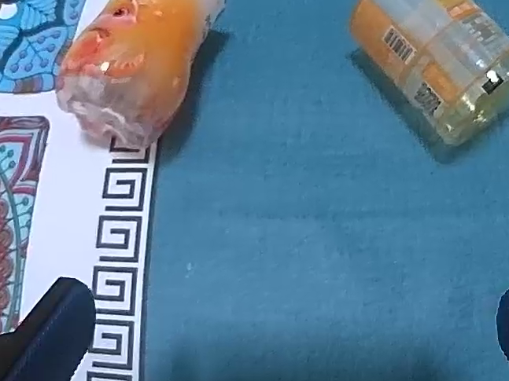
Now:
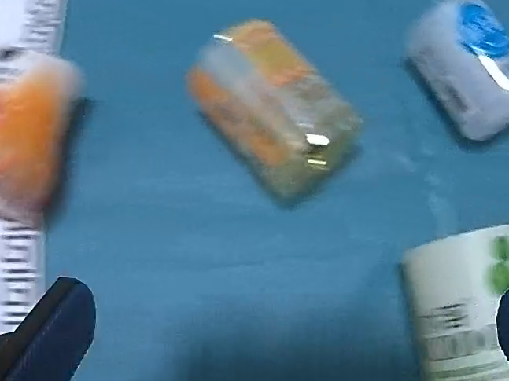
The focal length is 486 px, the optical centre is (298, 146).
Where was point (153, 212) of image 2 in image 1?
[294, 153]
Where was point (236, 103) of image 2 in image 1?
[407, 32]
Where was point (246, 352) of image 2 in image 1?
[393, 318]
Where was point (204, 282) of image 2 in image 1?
[350, 235]
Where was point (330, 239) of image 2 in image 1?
[486, 198]
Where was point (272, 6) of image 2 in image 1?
out of view
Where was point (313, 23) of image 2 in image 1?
out of view
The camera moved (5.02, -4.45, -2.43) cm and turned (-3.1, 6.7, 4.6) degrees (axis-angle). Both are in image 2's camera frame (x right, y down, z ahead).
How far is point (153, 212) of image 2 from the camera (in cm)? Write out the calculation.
Match in image 1: (294, 153)
Lens distortion: too large to triangulate
Depth by eye ≈ 25.8 cm
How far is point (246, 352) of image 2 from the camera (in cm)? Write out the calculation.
Match in image 1: (393, 318)
Lens distortion: too large to triangulate
Depth by eye ≈ 23.4 cm
